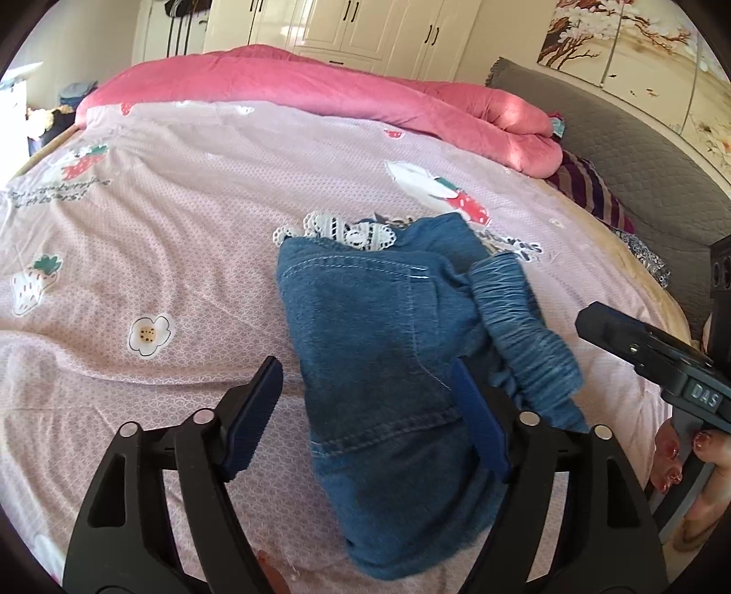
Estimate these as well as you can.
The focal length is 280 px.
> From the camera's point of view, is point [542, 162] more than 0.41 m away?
Yes.
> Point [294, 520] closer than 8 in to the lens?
Yes.
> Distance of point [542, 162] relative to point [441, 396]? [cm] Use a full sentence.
The segment joining point [441, 396] and point [542, 162] has a length of 106.3 cm.
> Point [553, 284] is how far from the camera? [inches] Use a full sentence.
Along the camera's viewing axis, point [553, 284] is 11.6 in out.
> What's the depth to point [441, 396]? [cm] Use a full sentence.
The distance between the lens and point [441, 396] is 11.4 cm.
